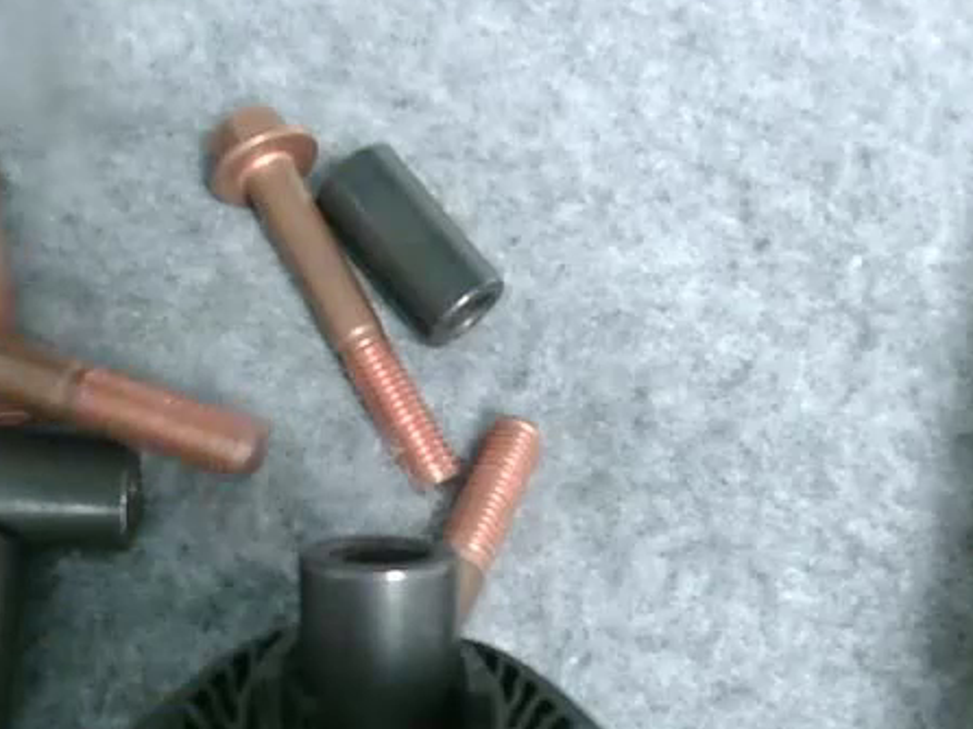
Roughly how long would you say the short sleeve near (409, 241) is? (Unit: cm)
3.7 cm
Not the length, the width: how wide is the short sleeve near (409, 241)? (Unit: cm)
1.8 cm
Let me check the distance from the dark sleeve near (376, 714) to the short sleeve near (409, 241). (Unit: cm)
8.6 cm
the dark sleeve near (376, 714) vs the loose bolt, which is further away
the loose bolt
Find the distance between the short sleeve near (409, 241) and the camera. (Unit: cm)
16.6 cm
